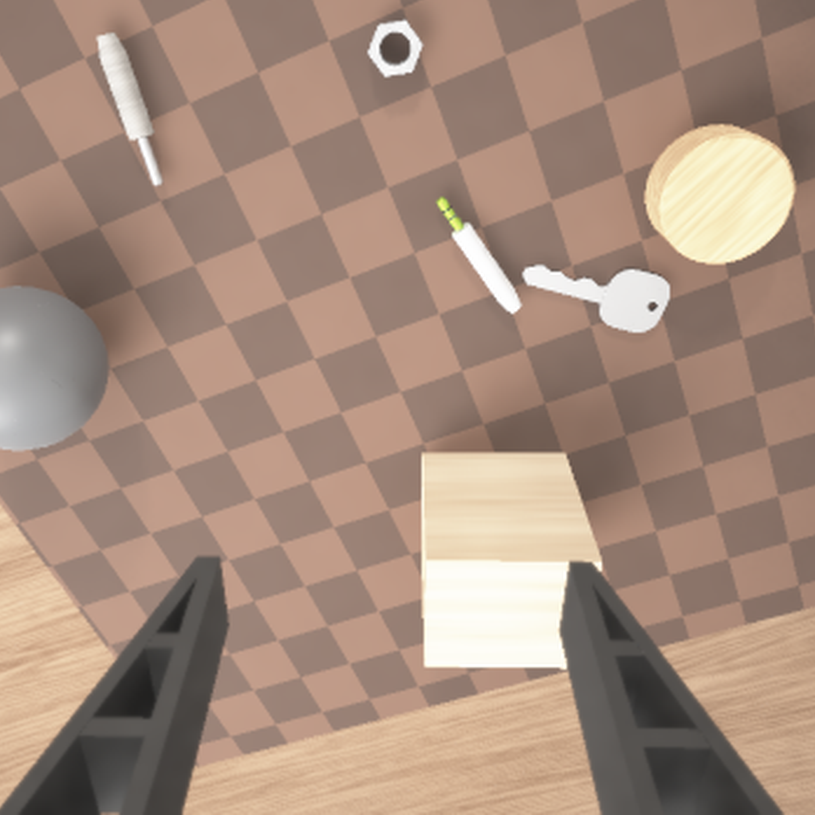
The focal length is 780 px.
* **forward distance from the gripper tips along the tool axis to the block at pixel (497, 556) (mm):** 105
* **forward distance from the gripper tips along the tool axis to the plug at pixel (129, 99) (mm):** 170
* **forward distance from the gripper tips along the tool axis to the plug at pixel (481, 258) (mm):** 168
